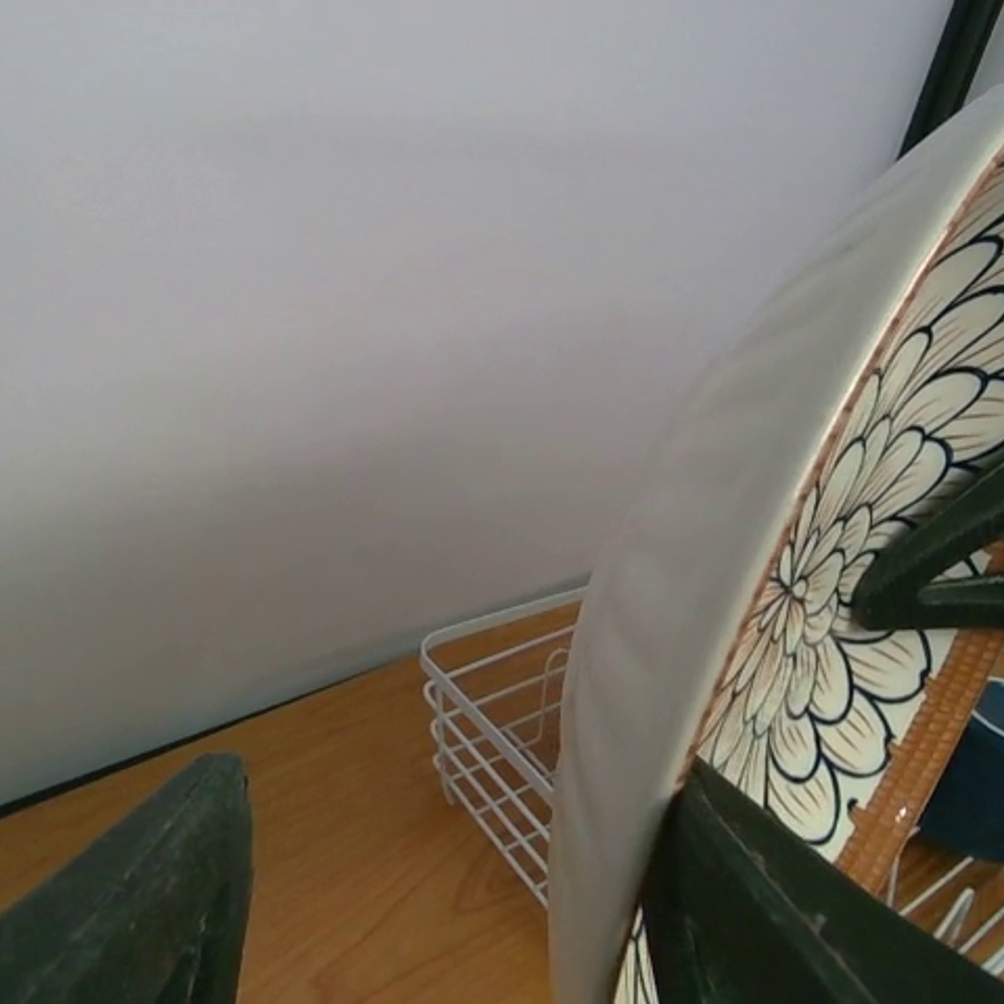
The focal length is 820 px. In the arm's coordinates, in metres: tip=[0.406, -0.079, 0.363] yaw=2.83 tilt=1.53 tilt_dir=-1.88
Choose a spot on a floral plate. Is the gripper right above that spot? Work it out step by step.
Floral plate: pixel (940, 325)
Going straight down, the gripper lands: below the image
Gap right in the image ≈ 0.101 m
Gap up in the image ≈ 0.101 m
Image right, in the arm's axes = (cos(yaw), sin(yaw)) = (cos(2.83), sin(2.83)) = (-0.952, 0.307)
Image up, in the arm's axes = (-sin(yaw), cos(yaw)) = (-0.307, -0.952)
Move = gap right · image right + gap up · image up = 0.101 · (-0.952, 0.307) + 0.101 · (-0.307, -0.952) = (-0.127, -0.065) m
Target = tip + move = (0.406, -0.079) + (-0.127, -0.065) = (0.279, -0.144) m
Distance to move = √((-0.127)² + (-0.065)²) = 0.143 m
Lined up (within 0.02 m)? 0.143 ≥ 0.02, so no
